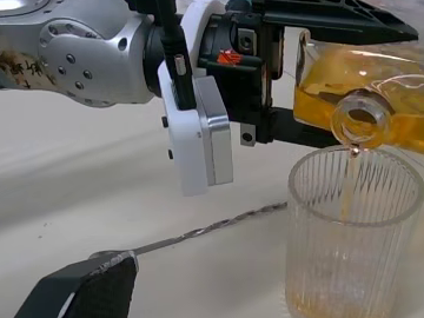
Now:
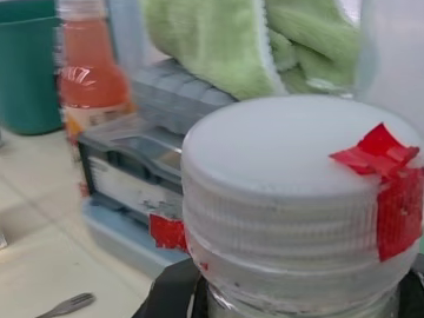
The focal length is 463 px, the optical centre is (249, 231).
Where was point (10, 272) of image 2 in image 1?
hidden
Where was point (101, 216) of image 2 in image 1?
hidden
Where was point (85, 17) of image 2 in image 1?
out of view
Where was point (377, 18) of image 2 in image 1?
out of view
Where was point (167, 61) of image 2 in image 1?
out of view
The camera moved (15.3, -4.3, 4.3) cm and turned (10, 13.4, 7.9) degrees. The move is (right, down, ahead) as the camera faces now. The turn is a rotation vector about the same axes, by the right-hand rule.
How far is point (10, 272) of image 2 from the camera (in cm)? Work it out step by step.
In image 1: hidden, so can't triangulate
Depth by eye ≈ 39.6 cm
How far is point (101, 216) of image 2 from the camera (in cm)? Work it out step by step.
In image 1: hidden, so can't triangulate
Depth by eye ≈ 40.6 cm
